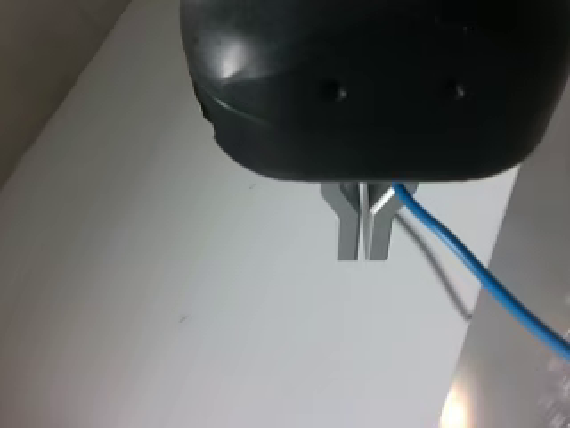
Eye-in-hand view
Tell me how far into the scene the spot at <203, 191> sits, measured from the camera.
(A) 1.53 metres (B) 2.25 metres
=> (A) 1.53 metres
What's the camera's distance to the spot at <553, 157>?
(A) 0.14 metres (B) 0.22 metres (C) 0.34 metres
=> (C) 0.34 metres
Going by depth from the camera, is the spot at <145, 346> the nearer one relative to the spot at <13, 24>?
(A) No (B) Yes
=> (B) Yes
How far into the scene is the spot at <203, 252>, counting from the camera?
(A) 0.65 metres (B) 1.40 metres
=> (B) 1.40 metres
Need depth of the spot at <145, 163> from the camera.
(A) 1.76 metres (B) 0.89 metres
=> (A) 1.76 metres
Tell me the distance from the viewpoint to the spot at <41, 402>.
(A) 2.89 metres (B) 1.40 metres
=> (B) 1.40 metres
